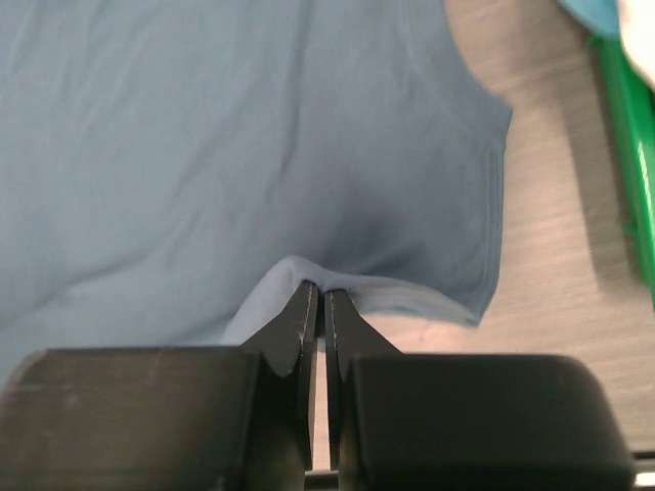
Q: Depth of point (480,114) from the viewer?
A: 295 millimeters.
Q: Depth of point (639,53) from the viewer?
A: 175 millimeters.
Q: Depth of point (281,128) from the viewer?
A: 340 millimeters.
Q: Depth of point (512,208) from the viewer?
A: 297 millimeters.
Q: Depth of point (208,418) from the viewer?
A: 36 millimeters.
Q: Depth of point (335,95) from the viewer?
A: 323 millimeters.
